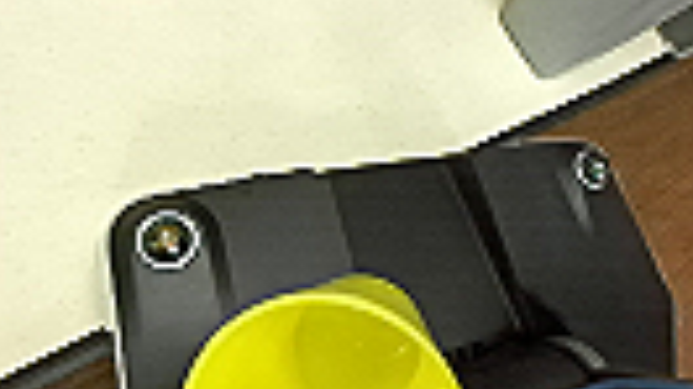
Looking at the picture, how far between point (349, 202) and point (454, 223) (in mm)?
136

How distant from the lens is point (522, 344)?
495 mm

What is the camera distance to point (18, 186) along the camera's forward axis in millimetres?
647

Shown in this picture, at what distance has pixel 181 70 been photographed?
815mm

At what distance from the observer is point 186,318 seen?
0.442 meters

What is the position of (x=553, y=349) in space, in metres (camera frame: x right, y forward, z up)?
(0.209, 0.462, -0.156)

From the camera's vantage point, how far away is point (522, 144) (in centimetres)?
63.5

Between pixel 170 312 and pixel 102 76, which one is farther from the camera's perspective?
pixel 102 76

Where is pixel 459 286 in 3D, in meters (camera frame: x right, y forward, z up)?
(0.134, 0.553, -0.109)

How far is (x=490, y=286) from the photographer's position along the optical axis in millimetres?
562

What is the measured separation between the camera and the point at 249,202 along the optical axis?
19.52 inches

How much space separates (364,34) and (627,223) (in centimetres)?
52.2

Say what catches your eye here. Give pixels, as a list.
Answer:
- yellow bowl [317, 381]

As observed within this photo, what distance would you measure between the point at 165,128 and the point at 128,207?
38.8 cm

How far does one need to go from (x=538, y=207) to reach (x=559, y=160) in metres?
0.088

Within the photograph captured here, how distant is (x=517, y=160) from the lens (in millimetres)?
617

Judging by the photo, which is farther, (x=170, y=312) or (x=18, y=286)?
(x=18, y=286)
